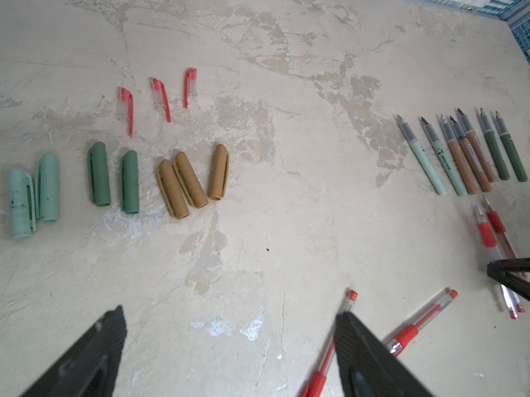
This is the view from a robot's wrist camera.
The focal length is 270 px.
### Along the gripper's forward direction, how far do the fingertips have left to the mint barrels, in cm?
Close to 30.1cm.

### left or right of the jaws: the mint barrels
Confirmed: right.

